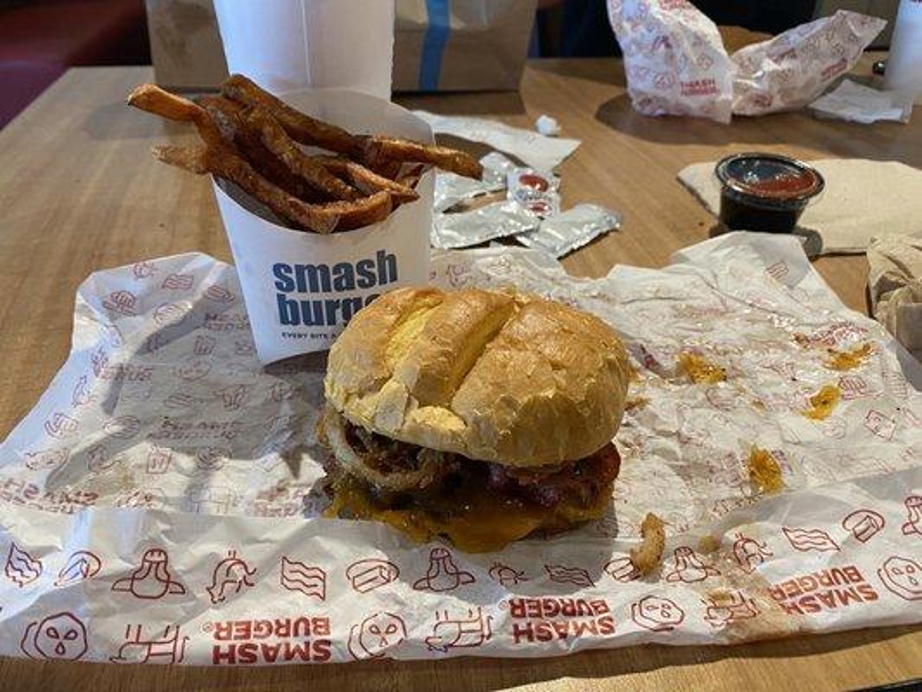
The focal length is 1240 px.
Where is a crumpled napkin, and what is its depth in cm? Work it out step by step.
Position in the image: (898, 288)
Opposite edges: (889, 236), (915, 358)
Size in the image = sqrt((915 - 889)^2 + (358 - 236)^2) = 125 px
True size ≈ 5.9 cm
Depth = focal length * true size / size in the image = 1240 * 5.9 / 125 = 58.5 cm
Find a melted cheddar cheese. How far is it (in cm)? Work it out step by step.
Position in the image: (466, 514)
Opposite edges: (327, 511), (597, 518)
Size in the image = sqrt((597 - 327)^2 + (518 - 511)^2) = 270 px
True size ≈ 9.8 cm
Depth = focal length * true size / size in the image = 1240 * 9.8 / 270 = 45.0 cm
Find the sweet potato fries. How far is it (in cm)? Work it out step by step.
Position in the image: (284, 165)
Opposite edges: (128, 102), (478, 175)
Size in the image = sqrt((478 - 128)^2 + (175 - 102)^2) = 358 px
True size ≈ 14.4 cm
Depth = focal length * true size / size in the image = 1240 * 14.4 / 358 = 49.9 cm
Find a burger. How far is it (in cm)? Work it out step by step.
Position in the image: (471, 416)
Opposite edges: (322, 419), (623, 409)
Size in the image = sqrt((623 - 322)^2 + (419 - 409)^2) = 301 px
True size ≈ 11.0 cm
Depth = focal length * true size / size in the image = 1240 * 11.0 / 301 = 45.3 cm
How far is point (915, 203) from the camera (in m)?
0.687
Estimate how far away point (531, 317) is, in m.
0.469
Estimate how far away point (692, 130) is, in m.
0.797
